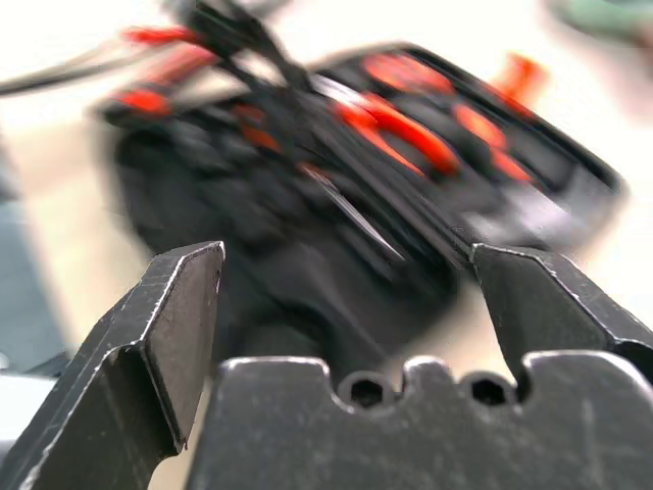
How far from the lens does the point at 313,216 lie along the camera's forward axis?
0.828 ft

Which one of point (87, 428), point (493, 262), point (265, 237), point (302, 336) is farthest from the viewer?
point (265, 237)

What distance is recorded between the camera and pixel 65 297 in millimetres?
231

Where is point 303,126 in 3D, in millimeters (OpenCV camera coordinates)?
(-13, -84, 292)

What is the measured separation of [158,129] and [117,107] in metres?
0.057

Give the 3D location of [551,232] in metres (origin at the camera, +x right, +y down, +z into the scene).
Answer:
(0.135, -0.006, 0.237)

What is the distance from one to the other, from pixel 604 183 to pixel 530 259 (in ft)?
0.765

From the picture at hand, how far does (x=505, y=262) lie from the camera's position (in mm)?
86

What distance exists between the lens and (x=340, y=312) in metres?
0.203

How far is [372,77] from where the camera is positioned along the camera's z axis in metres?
0.336

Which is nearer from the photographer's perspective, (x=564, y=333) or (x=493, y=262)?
(x=564, y=333)

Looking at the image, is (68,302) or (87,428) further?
(68,302)

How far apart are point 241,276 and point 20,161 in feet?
0.696

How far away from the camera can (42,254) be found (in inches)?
9.77

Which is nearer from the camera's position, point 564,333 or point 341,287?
point 564,333

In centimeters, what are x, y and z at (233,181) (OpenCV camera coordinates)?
(-5.8, -4.0, 26.5)

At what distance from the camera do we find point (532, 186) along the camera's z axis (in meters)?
0.264

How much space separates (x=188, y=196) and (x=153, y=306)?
0.219 meters

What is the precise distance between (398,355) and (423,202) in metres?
0.102

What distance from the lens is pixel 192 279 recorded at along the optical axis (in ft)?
0.256

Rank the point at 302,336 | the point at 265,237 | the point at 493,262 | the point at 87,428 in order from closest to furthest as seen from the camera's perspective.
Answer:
the point at 87,428 < the point at 493,262 < the point at 302,336 < the point at 265,237

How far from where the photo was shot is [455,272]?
0.712 ft

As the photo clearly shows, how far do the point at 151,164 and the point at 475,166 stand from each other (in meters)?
0.225
